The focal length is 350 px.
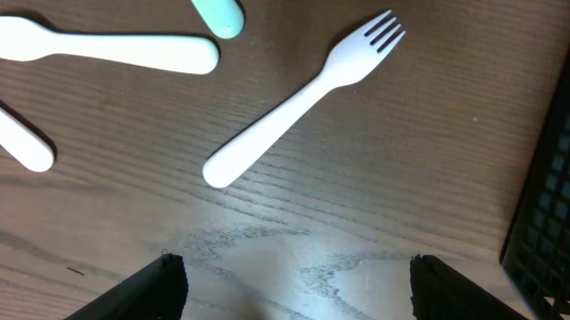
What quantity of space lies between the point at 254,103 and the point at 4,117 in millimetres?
168

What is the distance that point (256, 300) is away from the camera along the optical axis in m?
0.26

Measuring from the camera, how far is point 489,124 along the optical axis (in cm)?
22.1

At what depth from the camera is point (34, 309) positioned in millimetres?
275

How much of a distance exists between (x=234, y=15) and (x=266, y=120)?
6.7cm

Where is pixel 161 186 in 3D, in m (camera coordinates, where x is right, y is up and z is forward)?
(-0.086, -0.018, 0.244)

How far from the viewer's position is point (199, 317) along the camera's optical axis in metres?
0.27

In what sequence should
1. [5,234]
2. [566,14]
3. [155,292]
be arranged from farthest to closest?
[5,234], [566,14], [155,292]

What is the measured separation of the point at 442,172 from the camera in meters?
0.23

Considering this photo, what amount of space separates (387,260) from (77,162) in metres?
0.23

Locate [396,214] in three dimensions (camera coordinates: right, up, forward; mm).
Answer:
(78, -38, 239)

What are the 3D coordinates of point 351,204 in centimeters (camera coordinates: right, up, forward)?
(4.6, -3.1, 23.9)

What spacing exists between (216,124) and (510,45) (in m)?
0.19

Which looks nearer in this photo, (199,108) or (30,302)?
(199,108)

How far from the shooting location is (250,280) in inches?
10.16

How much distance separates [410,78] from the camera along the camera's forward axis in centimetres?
21.6

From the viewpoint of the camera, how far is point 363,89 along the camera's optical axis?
0.720 feet

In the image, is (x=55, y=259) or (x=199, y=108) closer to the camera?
(x=199, y=108)

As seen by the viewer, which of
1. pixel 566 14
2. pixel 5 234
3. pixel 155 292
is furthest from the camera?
pixel 5 234

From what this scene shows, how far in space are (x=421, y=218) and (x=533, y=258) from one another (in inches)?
2.69

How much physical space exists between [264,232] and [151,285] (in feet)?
0.55

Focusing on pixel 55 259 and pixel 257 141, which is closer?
pixel 257 141

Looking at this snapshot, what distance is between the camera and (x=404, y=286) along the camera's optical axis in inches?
9.95
